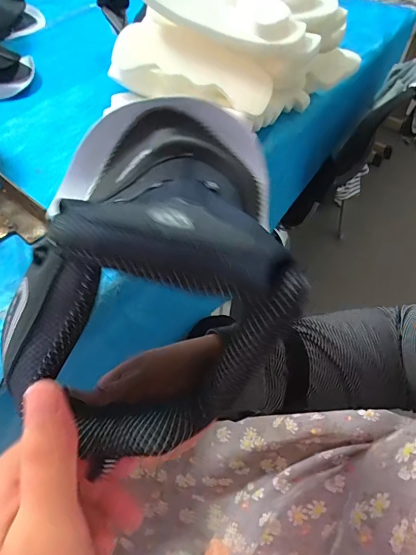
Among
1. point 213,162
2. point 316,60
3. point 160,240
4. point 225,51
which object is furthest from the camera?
point 316,60

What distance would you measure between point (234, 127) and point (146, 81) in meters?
0.374

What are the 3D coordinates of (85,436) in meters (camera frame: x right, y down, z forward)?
(-0.057, 0.074, 0.182)

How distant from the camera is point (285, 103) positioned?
679 mm

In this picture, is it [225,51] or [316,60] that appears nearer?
[225,51]

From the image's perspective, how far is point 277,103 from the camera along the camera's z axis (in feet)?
2.201

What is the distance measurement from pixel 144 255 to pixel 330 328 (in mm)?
253

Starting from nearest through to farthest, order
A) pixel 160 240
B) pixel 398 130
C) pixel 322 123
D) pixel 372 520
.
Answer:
1. pixel 160 240
2. pixel 372 520
3. pixel 322 123
4. pixel 398 130

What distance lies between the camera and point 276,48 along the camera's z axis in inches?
22.36

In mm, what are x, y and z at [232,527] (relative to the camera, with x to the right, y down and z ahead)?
(29, 293, 455)

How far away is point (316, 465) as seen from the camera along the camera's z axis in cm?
45.3

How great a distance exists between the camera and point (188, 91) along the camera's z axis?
2.012 ft

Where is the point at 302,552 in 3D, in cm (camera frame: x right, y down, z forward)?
(8.3, 24.2, 34.1)

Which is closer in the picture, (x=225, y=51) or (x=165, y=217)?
(x=165, y=217)

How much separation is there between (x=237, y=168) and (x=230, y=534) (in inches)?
16.12

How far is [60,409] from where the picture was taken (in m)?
0.164

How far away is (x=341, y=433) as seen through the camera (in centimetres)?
46.7

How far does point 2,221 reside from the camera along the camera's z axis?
1.735 feet

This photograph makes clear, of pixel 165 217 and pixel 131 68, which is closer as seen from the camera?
pixel 165 217

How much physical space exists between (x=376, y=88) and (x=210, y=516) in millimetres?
984

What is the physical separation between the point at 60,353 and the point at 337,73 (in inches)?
31.54

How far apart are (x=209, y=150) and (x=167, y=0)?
0.387 m

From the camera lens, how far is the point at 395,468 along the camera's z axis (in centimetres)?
25.9
